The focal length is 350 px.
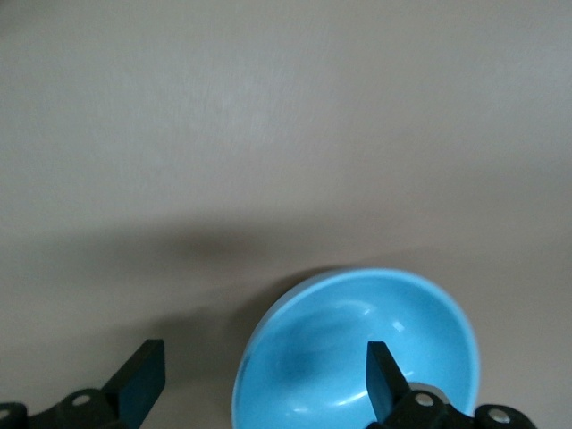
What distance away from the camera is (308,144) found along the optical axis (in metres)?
0.208

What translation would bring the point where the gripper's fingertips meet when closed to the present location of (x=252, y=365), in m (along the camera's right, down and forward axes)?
(-0.009, 0.015, 0.016)

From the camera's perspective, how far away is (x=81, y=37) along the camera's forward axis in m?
0.177

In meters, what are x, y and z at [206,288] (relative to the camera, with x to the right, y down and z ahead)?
(-0.049, 0.041, 0.205)

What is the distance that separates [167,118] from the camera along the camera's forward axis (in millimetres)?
190

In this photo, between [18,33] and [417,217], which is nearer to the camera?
[18,33]

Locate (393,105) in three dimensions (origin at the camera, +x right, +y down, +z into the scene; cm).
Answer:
(6.6, -7.1, 21.7)

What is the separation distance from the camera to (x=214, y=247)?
203 mm

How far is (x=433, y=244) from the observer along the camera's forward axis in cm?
23.5

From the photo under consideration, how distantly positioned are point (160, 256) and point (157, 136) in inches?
2.65

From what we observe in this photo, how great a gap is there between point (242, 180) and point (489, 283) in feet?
0.624

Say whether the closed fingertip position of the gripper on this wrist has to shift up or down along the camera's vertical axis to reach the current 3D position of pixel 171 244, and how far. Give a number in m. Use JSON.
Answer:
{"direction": "up", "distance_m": 0.047}

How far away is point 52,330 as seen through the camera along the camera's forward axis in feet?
0.623

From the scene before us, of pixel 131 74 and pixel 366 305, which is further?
pixel 366 305

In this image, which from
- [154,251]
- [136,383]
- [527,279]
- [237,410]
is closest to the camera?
[136,383]

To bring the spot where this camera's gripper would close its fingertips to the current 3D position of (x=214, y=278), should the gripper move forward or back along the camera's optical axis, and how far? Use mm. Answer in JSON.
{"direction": "forward", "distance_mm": 41}

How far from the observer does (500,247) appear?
9.69 inches

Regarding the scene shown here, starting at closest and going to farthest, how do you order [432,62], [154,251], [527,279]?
[154,251] < [432,62] < [527,279]

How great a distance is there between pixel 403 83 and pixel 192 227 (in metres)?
0.157

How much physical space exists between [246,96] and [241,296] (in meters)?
0.117

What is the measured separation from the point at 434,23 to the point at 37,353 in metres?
0.305

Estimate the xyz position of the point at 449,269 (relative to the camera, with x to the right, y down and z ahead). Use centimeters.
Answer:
(11.1, 3.5, 23.9)

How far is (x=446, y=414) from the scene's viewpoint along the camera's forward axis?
3.92 inches

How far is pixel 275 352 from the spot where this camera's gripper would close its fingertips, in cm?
4.5

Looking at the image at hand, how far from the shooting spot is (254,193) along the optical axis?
20.5cm

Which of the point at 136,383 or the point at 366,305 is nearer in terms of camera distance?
the point at 136,383

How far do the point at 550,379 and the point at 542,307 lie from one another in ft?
0.202
